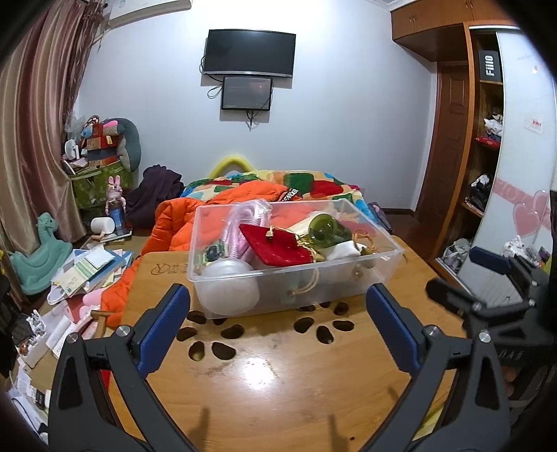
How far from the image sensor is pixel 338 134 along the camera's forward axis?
1.828 meters

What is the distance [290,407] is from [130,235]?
3.374 ft

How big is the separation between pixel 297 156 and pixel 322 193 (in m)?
1.035

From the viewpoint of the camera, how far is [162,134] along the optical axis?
1.525 m

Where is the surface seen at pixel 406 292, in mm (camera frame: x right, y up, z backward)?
(201, -108, -283)

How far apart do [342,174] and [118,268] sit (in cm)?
199.1

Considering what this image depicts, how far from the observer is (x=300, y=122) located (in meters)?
1.720

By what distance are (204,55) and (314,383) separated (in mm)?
1987

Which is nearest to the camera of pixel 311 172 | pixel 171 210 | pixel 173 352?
pixel 173 352

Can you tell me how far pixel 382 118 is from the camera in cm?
179.7

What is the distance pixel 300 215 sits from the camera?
1.177 feet

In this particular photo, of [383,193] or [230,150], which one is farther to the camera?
[383,193]

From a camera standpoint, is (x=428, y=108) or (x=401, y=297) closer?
(x=401, y=297)

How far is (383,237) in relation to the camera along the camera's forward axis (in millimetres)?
276

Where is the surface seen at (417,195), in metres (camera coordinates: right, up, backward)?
(1.750, 0.361, -2.267)

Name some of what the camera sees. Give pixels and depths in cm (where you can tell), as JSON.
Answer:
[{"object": "wooden table", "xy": [279, 382], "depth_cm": 16.5}, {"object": "red pouch", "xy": [275, 243]}, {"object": "green bottle", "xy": [324, 228], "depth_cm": 25.7}, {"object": "white round tub", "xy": [230, 289], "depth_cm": 20.2}, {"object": "orange jacket", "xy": [176, 221], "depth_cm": 48.7}, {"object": "pink bagged cord", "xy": [233, 241]}]

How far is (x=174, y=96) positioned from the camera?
55.21 inches

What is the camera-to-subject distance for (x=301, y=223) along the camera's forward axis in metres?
0.321
